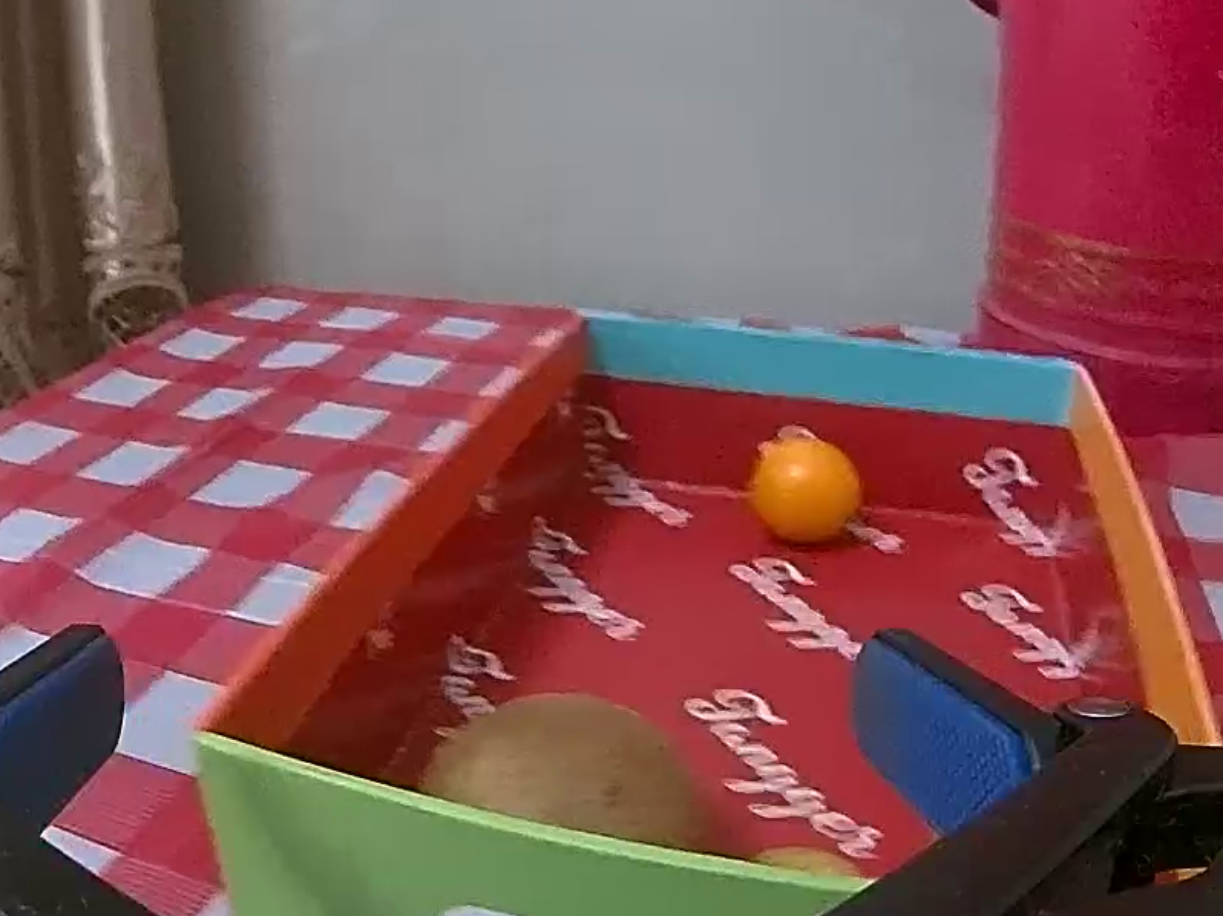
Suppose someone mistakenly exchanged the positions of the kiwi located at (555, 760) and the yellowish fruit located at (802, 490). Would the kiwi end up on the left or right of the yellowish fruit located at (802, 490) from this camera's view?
right
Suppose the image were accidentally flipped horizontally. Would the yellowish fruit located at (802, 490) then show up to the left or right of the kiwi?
left
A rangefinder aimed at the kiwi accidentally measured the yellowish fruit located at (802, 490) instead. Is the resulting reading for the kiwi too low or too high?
too high
